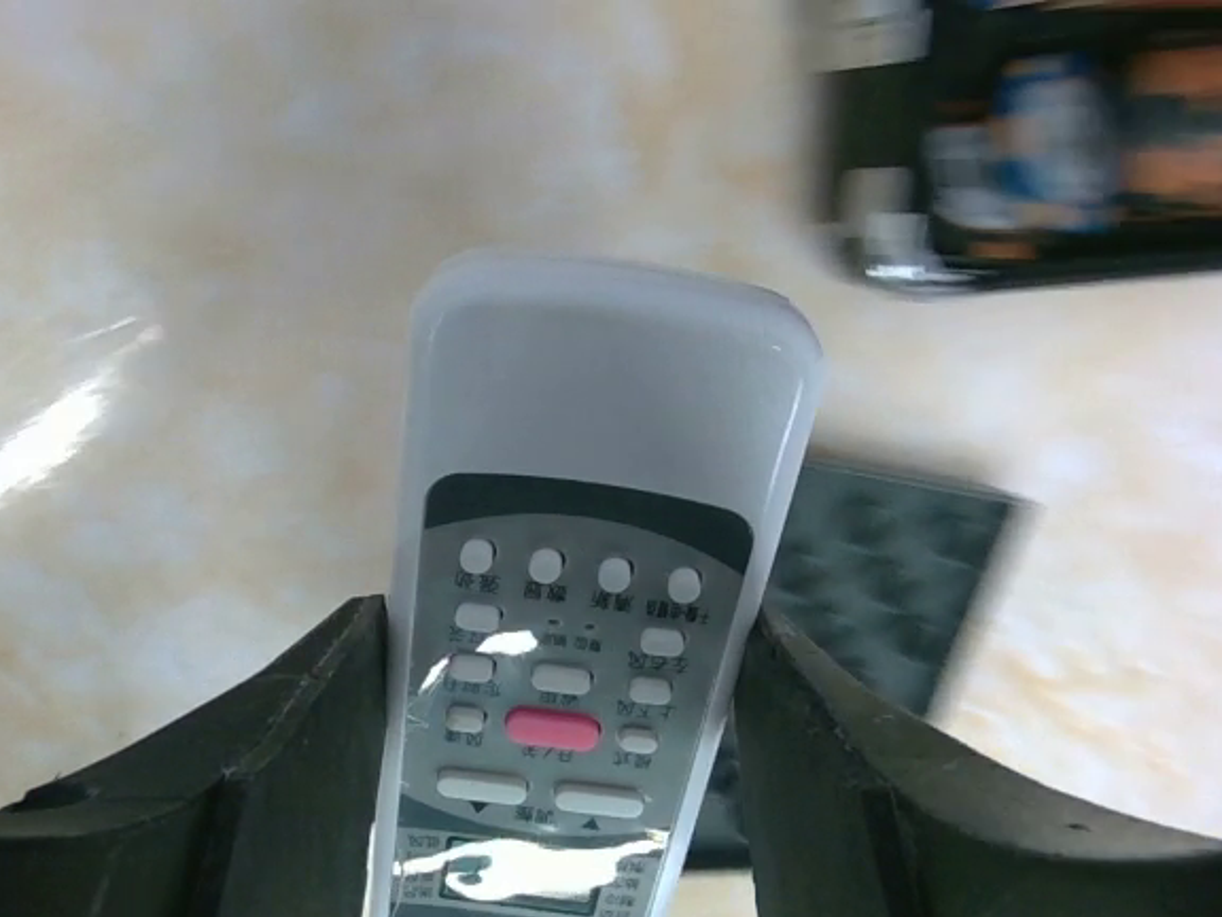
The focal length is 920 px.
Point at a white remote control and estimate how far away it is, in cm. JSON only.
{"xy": [614, 381], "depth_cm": 11.9}
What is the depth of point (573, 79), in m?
0.193
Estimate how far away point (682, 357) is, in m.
0.118
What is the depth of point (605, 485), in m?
0.125
